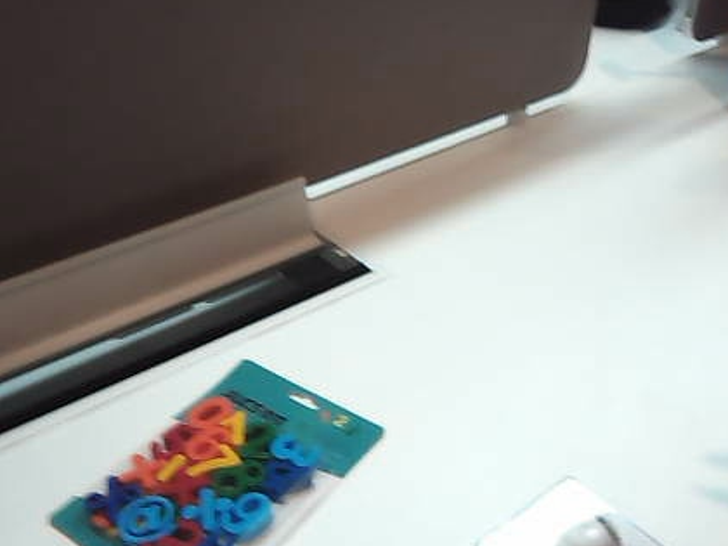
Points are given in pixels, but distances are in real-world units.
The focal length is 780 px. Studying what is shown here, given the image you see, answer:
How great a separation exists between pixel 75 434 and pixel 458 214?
40.3cm

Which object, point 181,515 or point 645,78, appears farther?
point 645,78

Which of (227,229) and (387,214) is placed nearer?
(227,229)

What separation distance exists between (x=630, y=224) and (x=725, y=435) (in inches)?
10.48

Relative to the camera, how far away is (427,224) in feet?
2.437

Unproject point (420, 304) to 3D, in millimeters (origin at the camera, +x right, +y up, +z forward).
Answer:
(46, -25, 638)

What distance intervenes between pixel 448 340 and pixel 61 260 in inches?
12.54

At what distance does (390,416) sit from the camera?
53.4 cm

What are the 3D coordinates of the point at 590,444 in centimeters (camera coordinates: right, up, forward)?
(14.6, -11.1, 50.8)

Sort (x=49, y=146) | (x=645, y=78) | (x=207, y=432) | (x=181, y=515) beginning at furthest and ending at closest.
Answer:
(x=645, y=78)
(x=49, y=146)
(x=207, y=432)
(x=181, y=515)

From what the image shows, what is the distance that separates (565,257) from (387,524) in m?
0.325

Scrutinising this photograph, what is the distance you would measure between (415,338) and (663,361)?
18.0 centimetres

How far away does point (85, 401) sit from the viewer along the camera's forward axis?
1.819 ft

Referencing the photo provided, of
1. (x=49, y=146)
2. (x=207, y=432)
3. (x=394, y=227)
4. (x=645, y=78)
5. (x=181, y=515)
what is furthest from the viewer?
(x=645, y=78)

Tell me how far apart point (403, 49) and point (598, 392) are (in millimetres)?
382

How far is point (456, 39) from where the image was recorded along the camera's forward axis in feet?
2.601

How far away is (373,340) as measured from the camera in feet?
1.974

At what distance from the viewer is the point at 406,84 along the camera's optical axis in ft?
2.556

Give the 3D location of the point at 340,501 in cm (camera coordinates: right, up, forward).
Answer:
(-1.4, -14.0, 47.5)

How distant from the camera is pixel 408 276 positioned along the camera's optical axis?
67.2cm

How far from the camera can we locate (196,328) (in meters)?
0.621

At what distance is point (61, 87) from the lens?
0.575 meters

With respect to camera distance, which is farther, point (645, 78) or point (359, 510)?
point (645, 78)
